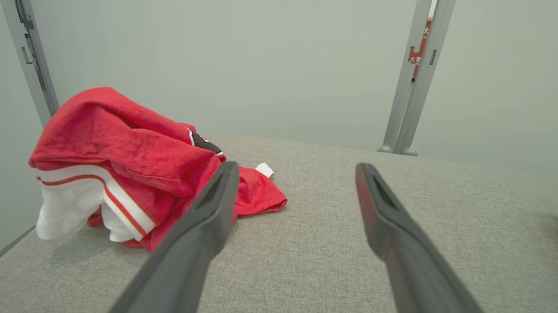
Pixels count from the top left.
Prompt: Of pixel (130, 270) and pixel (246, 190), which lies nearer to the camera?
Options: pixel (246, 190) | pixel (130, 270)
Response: pixel (130, 270)

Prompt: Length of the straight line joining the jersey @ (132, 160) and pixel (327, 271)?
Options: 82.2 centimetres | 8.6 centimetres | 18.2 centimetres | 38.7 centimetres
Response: 18.2 centimetres

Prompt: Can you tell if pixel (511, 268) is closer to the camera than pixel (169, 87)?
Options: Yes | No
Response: Yes

